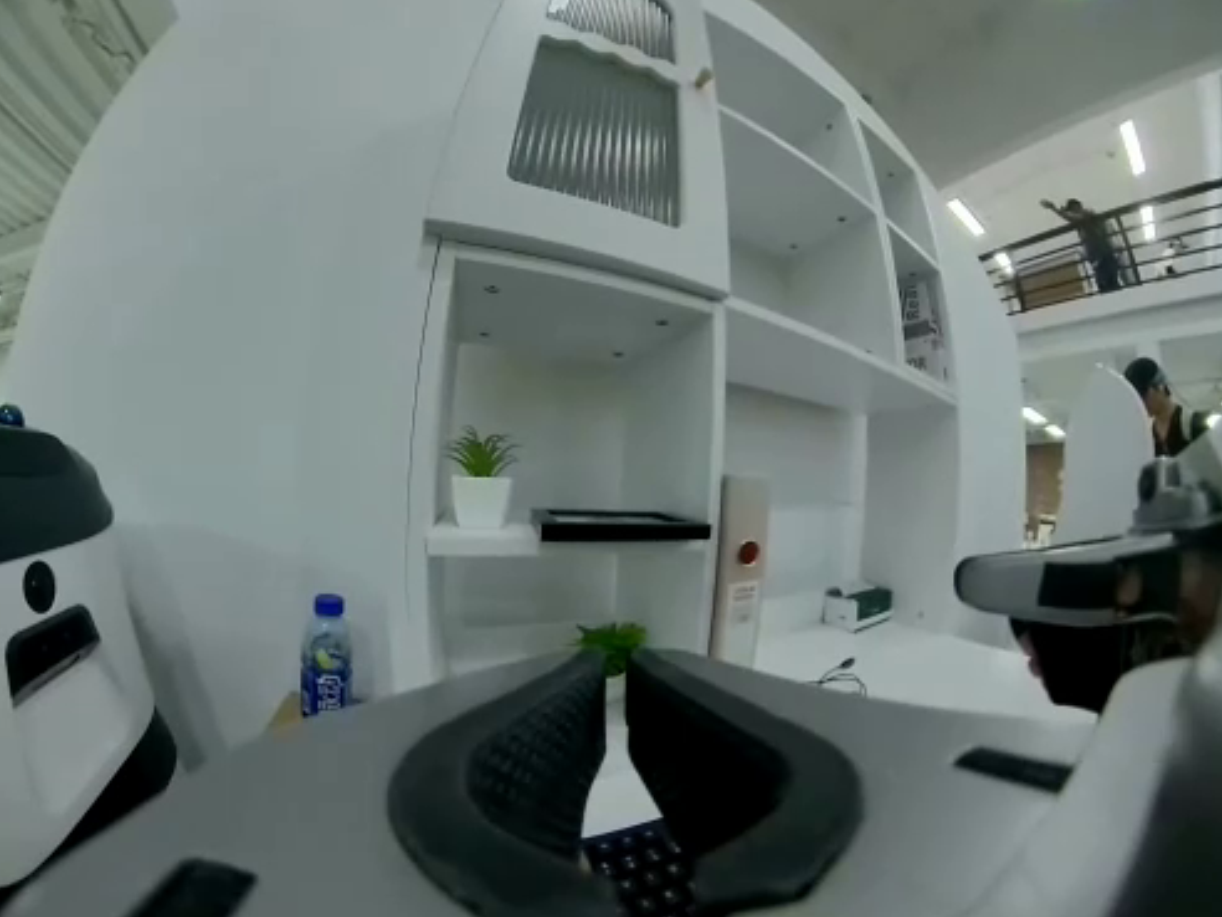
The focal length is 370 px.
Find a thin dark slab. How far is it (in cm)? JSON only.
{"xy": [624, 528], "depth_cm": 30.8}
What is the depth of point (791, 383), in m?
0.66
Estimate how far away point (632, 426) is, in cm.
54.9
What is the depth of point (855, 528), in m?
0.88
